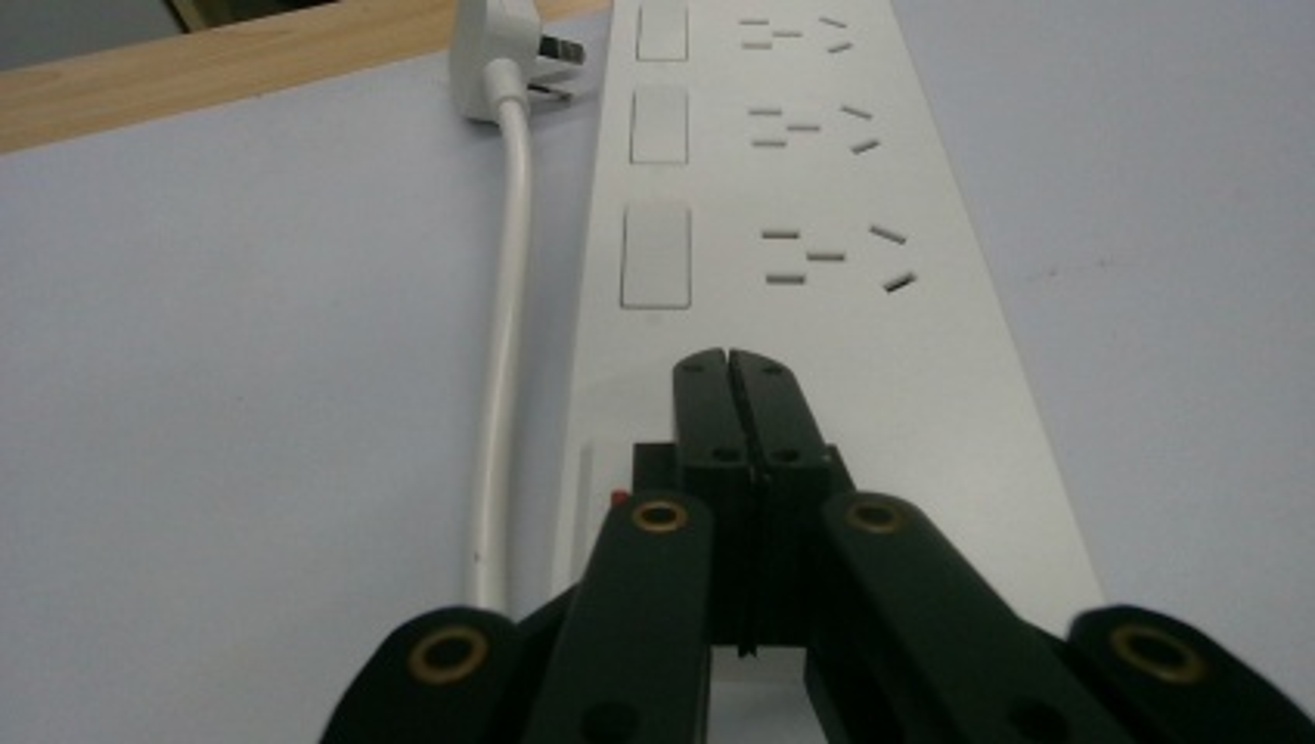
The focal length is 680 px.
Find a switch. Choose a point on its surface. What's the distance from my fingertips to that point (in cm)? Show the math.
Where the fingertips would meet: at (715, 417), depth ≈ 11.4 cm
Switch: at (655, 268), depth ≈ 14.0 cm
Forward = object depth − fingertip depth = 14.0 − 11.4 = 2.6 cm
Right of the fingertips ≈ -1.0 cm
Down from the fingertips ≈ -2.9 cm
Distance = √(forward² + right² + down²) = √(2.6² + (-1.0)² + (-2.9)²) = 4.0 cm
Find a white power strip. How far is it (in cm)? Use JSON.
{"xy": [783, 243], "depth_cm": 14.4}
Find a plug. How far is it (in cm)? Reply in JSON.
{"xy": [513, 32], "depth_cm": 18.6}
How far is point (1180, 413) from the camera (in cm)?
14.8
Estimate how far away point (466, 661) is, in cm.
5.7
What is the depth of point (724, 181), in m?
0.155
